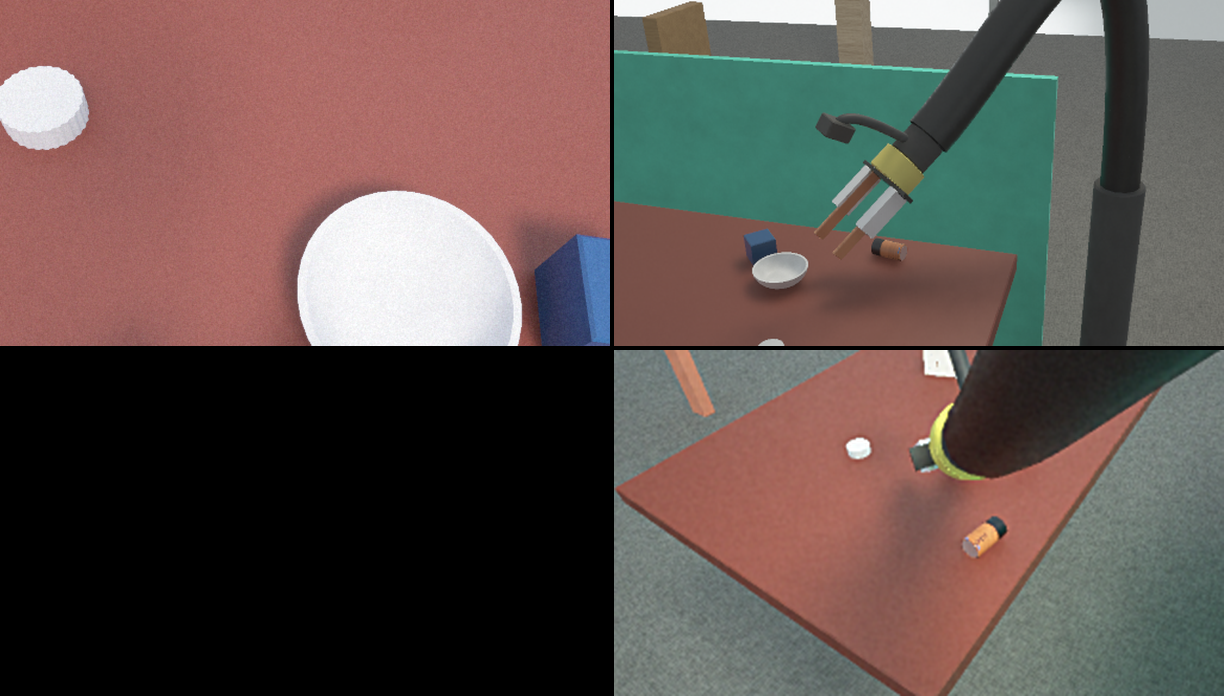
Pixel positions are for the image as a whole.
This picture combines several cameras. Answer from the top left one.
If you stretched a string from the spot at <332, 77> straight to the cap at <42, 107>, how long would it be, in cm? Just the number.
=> 12.6
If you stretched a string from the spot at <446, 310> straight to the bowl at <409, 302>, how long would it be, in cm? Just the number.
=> 1.5
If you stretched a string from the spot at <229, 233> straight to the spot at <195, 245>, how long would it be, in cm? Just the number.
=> 1.4
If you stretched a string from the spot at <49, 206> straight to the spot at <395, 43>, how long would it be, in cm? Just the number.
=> 17.6
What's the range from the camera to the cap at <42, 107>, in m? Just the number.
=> 0.250
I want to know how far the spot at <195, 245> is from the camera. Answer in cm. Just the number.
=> 24.1
